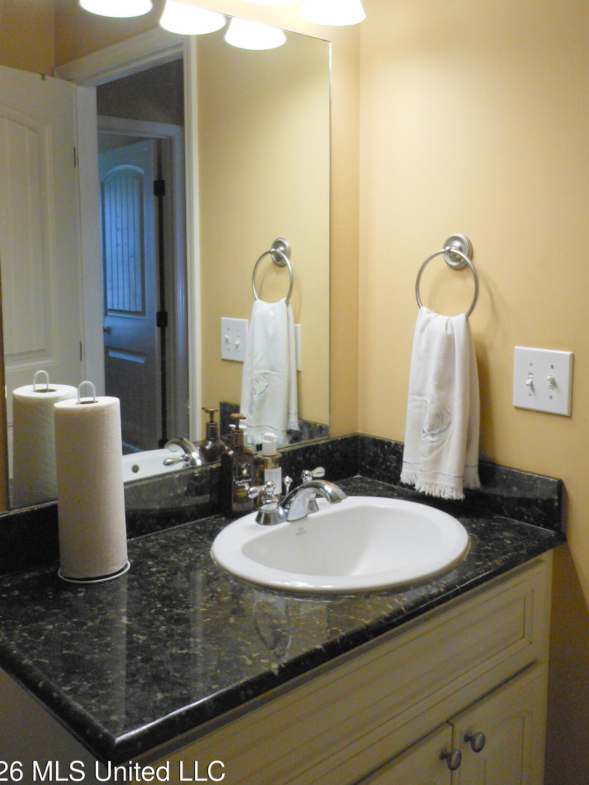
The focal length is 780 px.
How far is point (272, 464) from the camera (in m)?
1.613
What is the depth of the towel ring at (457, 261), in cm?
161.6
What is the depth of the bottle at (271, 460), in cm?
164.1
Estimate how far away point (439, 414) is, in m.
1.603
